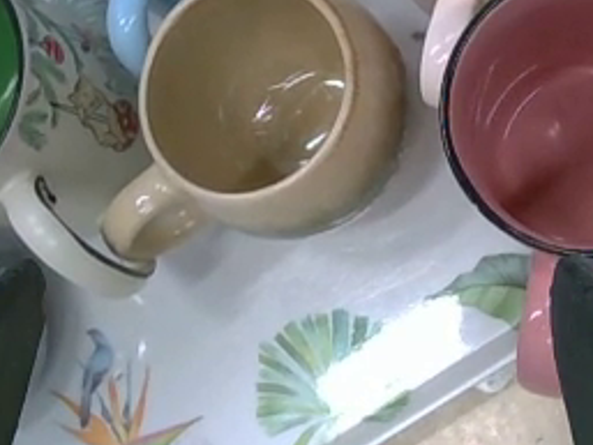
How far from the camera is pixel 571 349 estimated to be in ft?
0.442

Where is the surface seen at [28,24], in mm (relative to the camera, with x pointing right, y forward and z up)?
(-101, 338, 75)

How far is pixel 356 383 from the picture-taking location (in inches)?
15.36

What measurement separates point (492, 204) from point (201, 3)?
0.138m

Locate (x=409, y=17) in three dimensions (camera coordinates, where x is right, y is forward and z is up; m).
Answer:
(0.051, 0.396, 0.092)

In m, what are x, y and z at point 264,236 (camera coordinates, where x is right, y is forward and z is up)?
(-0.012, 0.346, -0.005)

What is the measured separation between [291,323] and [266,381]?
0.028 metres

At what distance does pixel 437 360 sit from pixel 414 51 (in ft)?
0.438

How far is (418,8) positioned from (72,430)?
25.3 centimetres

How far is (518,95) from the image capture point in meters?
0.350

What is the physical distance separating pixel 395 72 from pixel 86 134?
0.421 feet

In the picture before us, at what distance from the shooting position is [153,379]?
0.424m

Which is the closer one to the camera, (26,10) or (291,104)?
(26,10)

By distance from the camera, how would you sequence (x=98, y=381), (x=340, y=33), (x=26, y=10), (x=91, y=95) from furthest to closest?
(x=98, y=381)
(x=91, y=95)
(x=26, y=10)
(x=340, y=33)

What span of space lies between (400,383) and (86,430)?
15.3 centimetres

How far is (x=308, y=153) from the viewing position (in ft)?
1.320

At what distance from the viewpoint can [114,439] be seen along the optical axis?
43.0 cm

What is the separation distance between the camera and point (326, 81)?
0.392m

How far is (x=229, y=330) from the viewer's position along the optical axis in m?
0.413

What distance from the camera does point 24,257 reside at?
0.439m

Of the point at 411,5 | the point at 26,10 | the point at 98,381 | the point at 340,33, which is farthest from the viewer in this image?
the point at 98,381

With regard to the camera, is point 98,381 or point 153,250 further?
point 98,381
